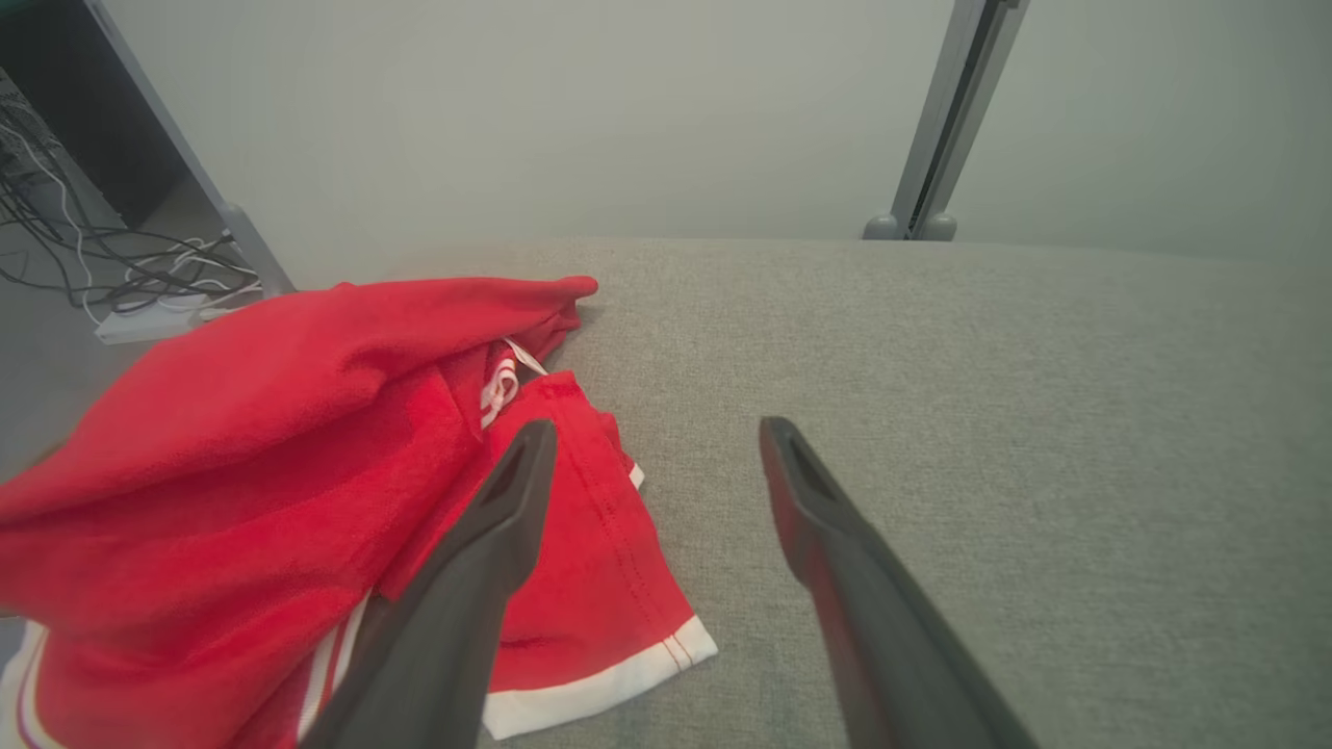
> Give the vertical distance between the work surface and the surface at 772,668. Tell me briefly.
Measured up from the work surface, the surface at 772,668 is at 0.0 centimeters.
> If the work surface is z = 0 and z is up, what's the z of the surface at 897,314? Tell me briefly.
The surface at 897,314 is 0.0 centimeters above the work surface.
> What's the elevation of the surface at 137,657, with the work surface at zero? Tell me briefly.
Measured up from the work surface, the surface at 137,657 is at 4.1 centimeters.
